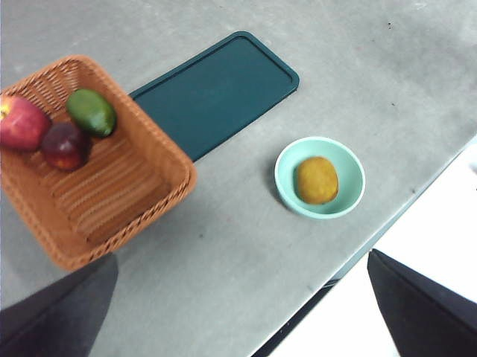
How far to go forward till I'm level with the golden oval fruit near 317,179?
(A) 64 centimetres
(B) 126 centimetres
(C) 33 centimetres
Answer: (C)
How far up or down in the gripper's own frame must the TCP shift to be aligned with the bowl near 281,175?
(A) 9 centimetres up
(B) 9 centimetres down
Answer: (B)
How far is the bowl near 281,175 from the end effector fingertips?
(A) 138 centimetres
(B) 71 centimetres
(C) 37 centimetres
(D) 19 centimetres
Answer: (C)
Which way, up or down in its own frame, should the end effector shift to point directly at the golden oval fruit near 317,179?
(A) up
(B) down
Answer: (B)
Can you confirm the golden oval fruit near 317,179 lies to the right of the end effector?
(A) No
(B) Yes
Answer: (B)
